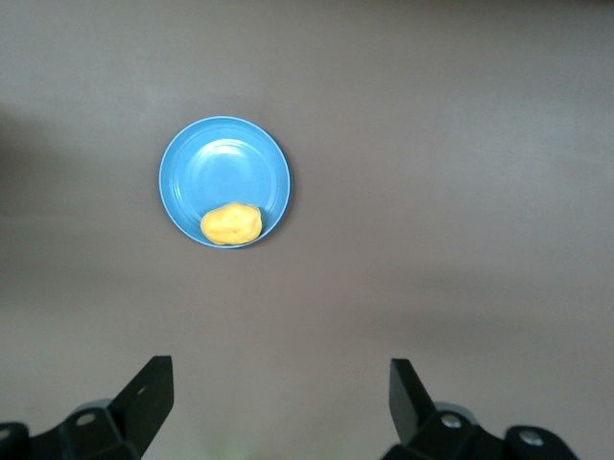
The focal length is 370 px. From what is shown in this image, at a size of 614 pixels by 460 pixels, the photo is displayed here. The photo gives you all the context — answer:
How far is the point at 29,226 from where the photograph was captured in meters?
0.595

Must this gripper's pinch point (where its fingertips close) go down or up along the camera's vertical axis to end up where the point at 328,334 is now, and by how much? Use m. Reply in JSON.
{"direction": "down", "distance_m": 0.113}

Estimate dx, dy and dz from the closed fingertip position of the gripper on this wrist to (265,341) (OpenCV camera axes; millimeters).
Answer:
(-63, 125, 458)

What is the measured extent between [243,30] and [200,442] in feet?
2.250

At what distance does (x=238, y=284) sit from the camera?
0.608 metres

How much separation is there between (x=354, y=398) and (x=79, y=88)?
669mm

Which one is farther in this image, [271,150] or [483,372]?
[483,372]

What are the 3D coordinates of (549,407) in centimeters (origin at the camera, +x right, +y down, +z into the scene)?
(41.3, 30.4, 63.3)

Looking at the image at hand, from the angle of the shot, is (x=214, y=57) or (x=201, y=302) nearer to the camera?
(x=214, y=57)

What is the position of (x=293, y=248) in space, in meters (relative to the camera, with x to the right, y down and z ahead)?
(-0.026, 0.028, 0.599)

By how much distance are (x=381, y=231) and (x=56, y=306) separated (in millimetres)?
553

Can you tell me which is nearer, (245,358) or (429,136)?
(429,136)

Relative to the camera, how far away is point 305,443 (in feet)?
2.125

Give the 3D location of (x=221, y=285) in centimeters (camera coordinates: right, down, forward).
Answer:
(-14.5, 8.8, 60.9)

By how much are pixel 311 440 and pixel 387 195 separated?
44.5 centimetres

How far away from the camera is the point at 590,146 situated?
1.880 feet

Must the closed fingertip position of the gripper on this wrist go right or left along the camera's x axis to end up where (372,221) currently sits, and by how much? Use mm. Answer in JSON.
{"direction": "right", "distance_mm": 112}

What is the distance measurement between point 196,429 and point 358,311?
35.3 centimetres

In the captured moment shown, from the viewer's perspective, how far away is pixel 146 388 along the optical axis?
0.411 ft

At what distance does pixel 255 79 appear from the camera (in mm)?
561

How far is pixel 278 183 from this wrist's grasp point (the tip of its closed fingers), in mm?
435

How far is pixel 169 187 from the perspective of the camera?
1.875ft

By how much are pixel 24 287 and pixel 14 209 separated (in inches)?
5.15

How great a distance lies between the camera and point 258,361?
62.7cm

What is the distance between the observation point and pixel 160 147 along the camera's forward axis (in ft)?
1.892
